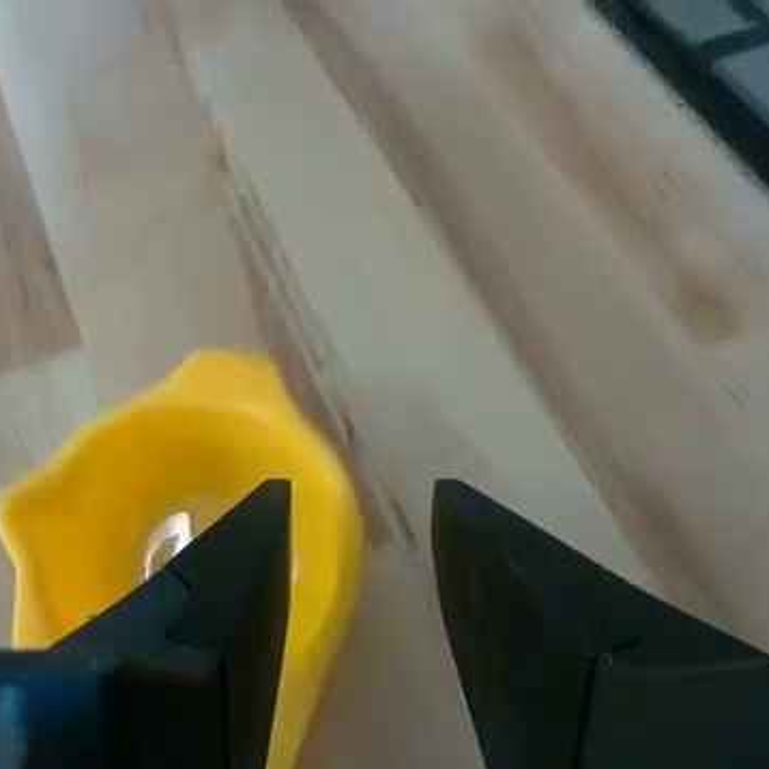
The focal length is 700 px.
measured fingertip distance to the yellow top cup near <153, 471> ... 4.3 cm
